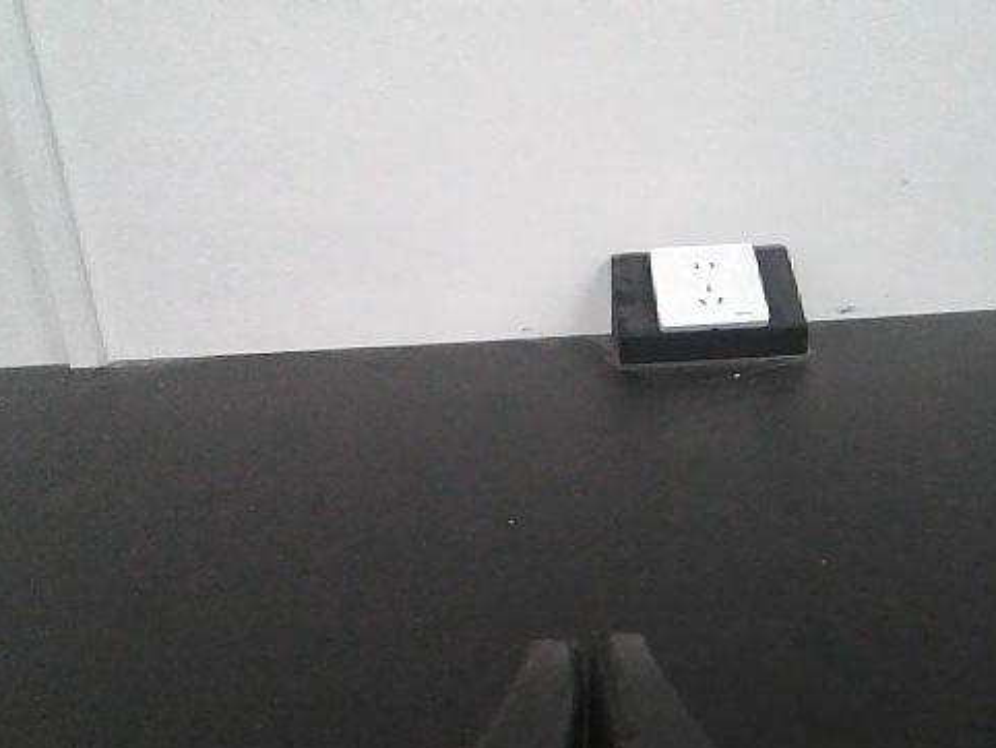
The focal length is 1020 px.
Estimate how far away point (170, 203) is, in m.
0.802
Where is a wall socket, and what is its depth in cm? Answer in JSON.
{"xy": [705, 284], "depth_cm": 80.9}
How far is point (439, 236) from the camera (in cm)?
83.1
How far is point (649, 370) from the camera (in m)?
0.765
